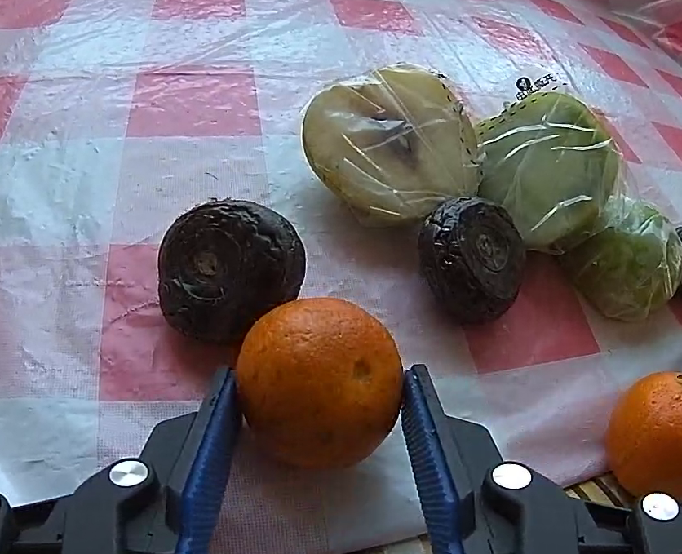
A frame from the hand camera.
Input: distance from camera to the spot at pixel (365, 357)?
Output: 10.8 centimeters
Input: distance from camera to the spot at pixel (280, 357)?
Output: 10.4 centimeters
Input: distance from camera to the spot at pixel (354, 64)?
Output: 24.9 centimeters
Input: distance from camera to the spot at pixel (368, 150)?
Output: 16.9 centimeters
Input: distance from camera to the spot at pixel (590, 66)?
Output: 34.1 centimeters
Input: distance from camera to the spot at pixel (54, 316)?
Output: 13.2 centimeters
